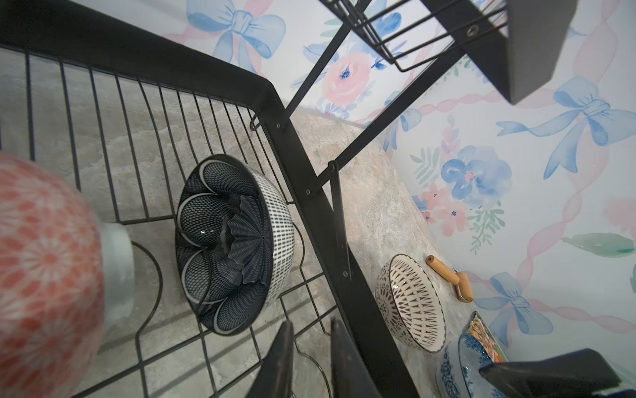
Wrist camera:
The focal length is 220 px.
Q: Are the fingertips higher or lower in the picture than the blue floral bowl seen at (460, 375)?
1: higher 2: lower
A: 1: higher
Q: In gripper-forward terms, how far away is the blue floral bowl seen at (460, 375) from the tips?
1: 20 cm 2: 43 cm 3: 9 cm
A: 3: 9 cm
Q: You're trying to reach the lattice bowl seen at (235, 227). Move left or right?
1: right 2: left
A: 2: left
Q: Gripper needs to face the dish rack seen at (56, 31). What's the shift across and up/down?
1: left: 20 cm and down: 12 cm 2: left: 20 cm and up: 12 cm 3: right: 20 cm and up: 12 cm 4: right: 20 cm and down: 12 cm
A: 2: left: 20 cm and up: 12 cm
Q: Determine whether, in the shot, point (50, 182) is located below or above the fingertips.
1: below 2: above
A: 2: above
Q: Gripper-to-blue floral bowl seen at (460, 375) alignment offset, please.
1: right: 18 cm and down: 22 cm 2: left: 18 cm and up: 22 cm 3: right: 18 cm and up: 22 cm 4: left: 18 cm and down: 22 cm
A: 1: right: 18 cm and down: 22 cm
